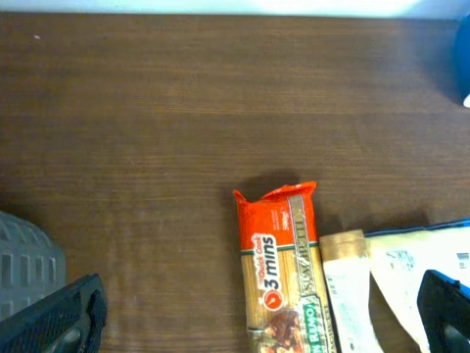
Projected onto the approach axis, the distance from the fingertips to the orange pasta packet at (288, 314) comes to 15.0 cm.
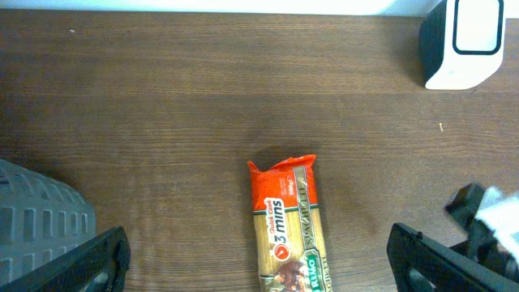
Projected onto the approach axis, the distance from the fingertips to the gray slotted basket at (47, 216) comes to 10.9 cm.
